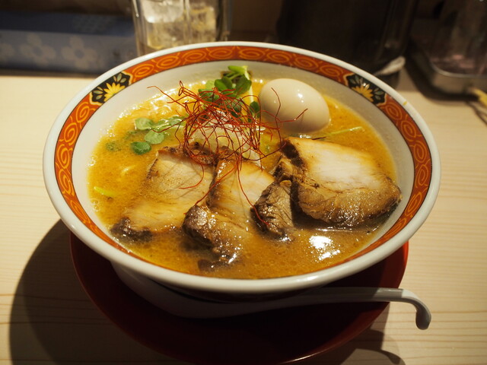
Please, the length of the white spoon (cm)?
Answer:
It measures roughly 14.6 cm.
